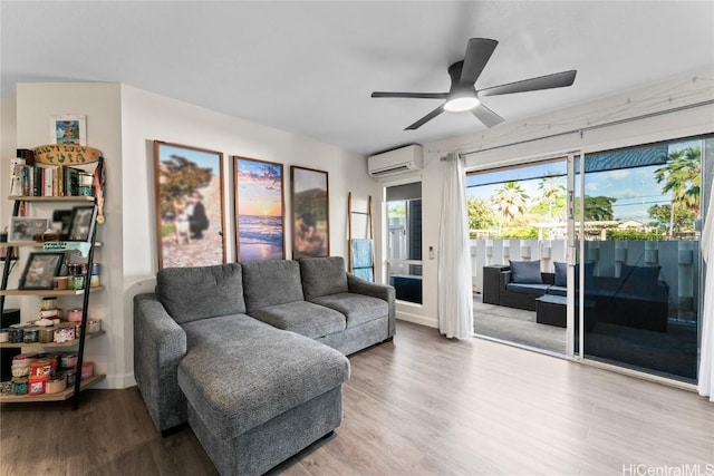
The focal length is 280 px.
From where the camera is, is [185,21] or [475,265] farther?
[475,265]

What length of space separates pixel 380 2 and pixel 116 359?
10.4ft

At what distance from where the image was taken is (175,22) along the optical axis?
64.2 inches

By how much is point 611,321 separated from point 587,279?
42cm

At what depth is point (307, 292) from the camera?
10.6 feet

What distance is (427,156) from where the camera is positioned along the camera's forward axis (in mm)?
3852

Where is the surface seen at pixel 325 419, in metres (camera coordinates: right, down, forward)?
(-0.19, 1.06, 1.66)

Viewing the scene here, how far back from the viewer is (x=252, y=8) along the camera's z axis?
1533 millimetres

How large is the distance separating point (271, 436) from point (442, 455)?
939mm

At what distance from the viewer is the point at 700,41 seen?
5.94 feet

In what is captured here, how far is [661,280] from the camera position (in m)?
2.44

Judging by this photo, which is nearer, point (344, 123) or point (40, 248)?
point (40, 248)

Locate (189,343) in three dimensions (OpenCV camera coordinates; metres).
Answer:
(-1.17, 0.74, 1.97)

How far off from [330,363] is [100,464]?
131 centimetres

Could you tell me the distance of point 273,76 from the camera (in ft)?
7.23

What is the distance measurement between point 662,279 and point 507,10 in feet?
8.39

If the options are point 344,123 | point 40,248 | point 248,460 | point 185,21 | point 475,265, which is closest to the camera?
point 248,460

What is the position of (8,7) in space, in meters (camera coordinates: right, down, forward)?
(-1.84, -1.22, 1.50)

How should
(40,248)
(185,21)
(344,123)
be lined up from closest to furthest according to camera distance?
(185,21)
(40,248)
(344,123)

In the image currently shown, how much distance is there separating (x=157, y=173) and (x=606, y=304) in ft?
14.0

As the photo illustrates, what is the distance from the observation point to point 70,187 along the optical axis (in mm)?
2129

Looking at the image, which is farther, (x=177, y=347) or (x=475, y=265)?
(x=475, y=265)

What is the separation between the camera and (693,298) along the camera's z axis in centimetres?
230
